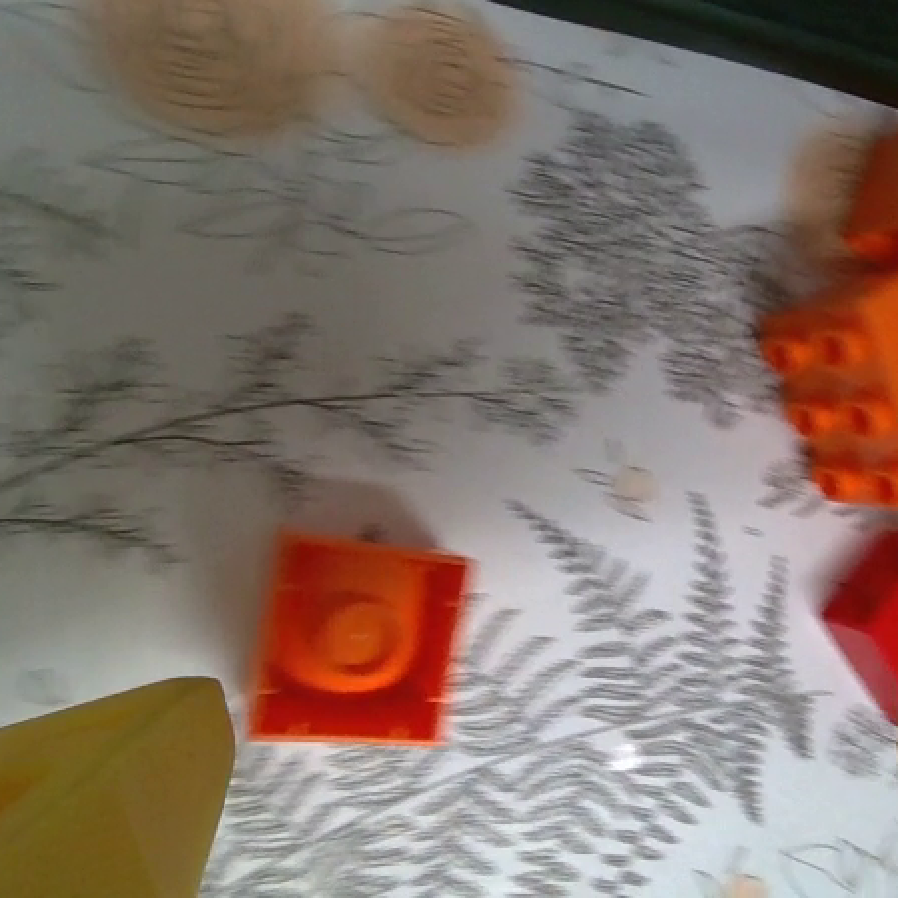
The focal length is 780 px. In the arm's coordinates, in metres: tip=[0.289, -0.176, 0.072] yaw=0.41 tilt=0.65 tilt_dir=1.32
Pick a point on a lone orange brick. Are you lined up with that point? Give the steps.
Lone orange brick: at (356, 639)
Spot straight below the gripper: (463, 639)
Offset right in the image ≈ -0.017 m
Offset up in the image ≈ 0.001 m
Image right, in the arm's axes = (cos(yaw), sin(yaw)) = (cos(0.41), sin(0.41)) = (0.917, 0.399)
Image up, in the arm's axes = (-sin(yaw), cos(yaw)) = (-0.399, 0.917)
Move = offset right · image right + offset up · image up = -0.017 · (0.917, 0.399) + 0.001 · (-0.399, 0.917) = (-0.016, -0.006) m
Goal = tip + move = (0.289, -0.176) + (-0.016, -0.006) = (0.273, -0.182) m
Distance to move = √((-0.016)² + (-0.006)²) = 0.017 m
Lined up (within 0.02 m)? 0.017 < 0.02, so yes
